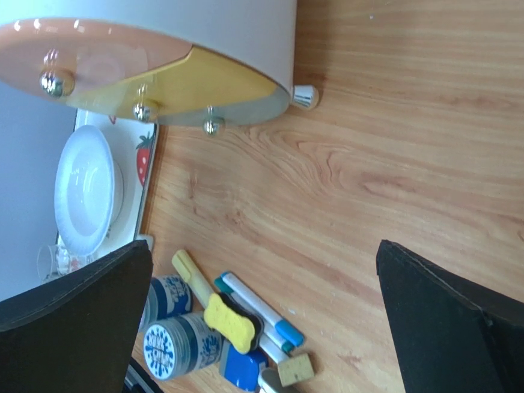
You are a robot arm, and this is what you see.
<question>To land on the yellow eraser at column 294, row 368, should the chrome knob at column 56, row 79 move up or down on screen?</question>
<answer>Down.</answer>
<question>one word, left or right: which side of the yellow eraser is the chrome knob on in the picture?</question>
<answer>Left.</answer>
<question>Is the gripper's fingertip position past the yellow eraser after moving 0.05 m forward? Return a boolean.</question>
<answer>True</answer>
